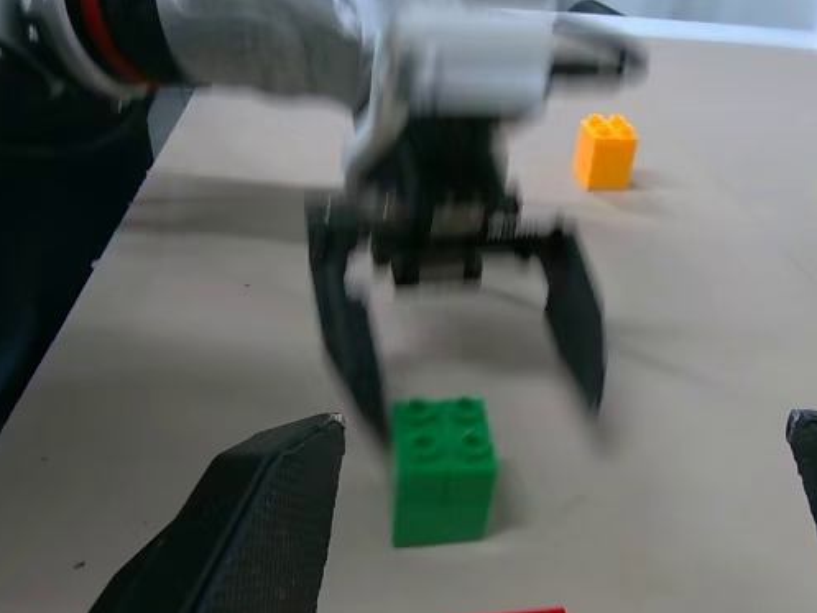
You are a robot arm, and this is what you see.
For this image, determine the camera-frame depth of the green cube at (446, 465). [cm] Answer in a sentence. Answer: The green cube at (446, 465) lies at roughly 20.0 cm from the camera.
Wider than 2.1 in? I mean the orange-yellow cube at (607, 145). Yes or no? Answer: no
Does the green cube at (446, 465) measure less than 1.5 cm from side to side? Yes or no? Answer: no
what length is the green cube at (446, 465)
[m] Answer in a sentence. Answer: The object referred to as the green cube at (446, 465) is roughly 0.046 m long.
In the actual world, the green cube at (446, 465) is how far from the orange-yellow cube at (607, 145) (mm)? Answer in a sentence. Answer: The vector from the green cube at (446, 465) to the orange-yellow cube at (607, 145) has a length of 286 mm.
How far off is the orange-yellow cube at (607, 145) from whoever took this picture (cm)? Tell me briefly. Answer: The depth of the orange-yellow cube at (607, 145) is 41.5 cm.
